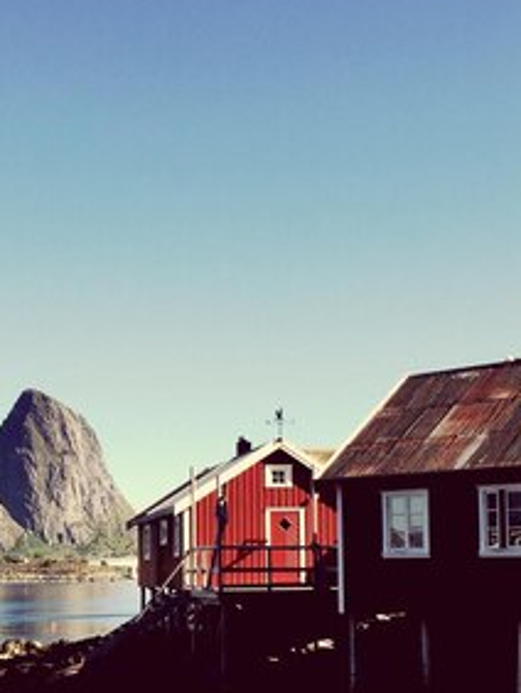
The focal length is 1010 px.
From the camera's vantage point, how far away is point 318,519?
38.3 metres

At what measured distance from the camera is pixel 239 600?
3307 centimetres

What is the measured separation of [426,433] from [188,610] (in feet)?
38.8

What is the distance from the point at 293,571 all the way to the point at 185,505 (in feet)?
16.0

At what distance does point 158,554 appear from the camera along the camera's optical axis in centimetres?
4121

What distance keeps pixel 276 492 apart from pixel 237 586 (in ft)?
13.4

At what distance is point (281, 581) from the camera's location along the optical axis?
3687 cm

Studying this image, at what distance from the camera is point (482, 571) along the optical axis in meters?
24.4

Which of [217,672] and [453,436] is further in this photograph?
[217,672]

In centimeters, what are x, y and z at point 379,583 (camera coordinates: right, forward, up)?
(310, 2620, -619)

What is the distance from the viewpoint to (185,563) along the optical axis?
3719 cm

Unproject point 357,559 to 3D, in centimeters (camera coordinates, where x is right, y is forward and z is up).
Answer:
(258, 2679, -567)

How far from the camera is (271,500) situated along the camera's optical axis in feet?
125

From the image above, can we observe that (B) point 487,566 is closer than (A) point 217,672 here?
Yes

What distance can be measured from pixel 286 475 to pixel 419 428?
11.6 meters

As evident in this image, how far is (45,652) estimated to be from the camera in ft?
177

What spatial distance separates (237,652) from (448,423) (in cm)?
1203

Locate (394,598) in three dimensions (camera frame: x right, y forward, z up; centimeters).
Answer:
(344, 2584, -649)

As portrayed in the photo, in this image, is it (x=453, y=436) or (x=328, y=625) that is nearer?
(x=453, y=436)

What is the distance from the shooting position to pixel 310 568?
3462 centimetres

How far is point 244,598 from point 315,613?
9.34 ft
